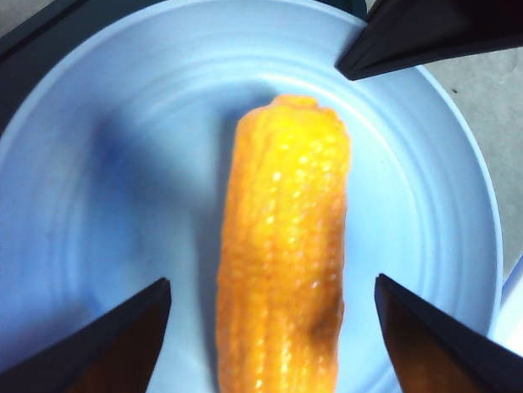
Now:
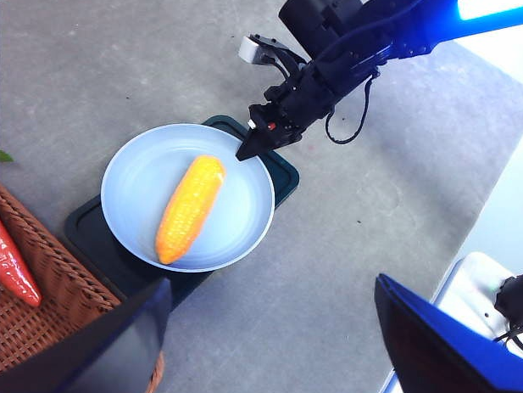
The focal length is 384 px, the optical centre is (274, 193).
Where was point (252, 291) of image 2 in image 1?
hidden
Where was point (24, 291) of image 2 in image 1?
out of view
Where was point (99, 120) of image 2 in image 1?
out of view
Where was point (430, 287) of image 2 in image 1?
out of view
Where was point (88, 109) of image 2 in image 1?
out of view
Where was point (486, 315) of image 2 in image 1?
out of view
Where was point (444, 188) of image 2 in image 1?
out of view
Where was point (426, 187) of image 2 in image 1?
out of view
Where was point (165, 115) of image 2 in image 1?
out of view
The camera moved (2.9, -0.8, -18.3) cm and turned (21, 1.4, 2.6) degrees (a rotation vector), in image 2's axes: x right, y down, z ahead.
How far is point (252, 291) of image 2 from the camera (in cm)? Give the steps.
In image 1: hidden, so can't triangulate
Depth ≈ 45.1 cm
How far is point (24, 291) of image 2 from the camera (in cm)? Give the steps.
In image 1: out of view, so can't triangulate
Depth ≈ 37.7 cm
